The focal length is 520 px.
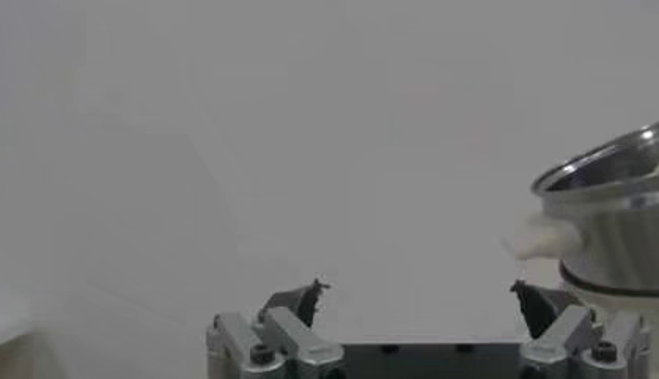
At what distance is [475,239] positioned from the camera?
0.66m

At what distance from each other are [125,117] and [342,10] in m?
0.31

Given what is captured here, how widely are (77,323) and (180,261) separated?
16.1 cm

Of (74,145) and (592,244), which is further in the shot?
(74,145)

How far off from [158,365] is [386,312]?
311mm

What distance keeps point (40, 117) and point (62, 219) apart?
0.13 m

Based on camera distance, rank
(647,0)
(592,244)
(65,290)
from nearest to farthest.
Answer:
(592,244) < (647,0) < (65,290)

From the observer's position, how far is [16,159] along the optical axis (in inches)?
28.09

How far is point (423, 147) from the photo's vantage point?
2.155ft

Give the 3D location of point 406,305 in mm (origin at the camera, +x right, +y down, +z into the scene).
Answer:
(103, 153, 680)

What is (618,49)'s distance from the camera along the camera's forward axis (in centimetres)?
63.1

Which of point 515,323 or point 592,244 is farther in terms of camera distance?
point 515,323

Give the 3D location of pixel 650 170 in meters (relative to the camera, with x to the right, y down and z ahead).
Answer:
(0.297, -0.017, 0.445)

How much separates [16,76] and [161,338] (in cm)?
38.4

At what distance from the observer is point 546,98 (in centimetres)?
63.9

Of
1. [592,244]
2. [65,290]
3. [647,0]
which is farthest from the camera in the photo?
[65,290]

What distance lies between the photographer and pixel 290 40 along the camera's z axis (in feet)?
2.17

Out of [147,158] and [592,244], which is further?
[147,158]

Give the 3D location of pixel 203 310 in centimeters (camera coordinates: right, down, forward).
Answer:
(-16.2, 15.8, 70.5)

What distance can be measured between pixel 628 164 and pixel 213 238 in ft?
1.64

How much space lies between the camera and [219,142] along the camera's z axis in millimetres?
683

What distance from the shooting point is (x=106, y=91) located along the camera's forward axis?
2.272ft

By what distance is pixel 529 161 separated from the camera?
64.7cm
